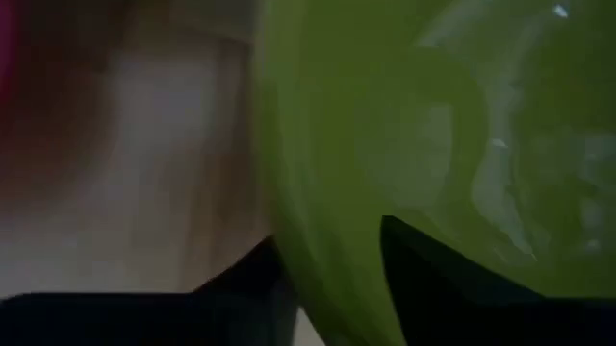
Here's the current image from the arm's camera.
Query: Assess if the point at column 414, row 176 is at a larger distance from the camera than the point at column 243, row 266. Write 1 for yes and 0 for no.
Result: 1
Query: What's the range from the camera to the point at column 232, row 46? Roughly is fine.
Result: 128 mm.
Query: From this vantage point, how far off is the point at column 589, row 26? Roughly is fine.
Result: 148 mm.
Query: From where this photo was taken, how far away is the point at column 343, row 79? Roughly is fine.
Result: 120 mm.
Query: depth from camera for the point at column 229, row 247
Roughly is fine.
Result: 128 mm.
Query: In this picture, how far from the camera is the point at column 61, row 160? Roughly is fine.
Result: 108 mm.
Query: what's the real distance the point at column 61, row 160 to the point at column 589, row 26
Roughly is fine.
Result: 234 mm.
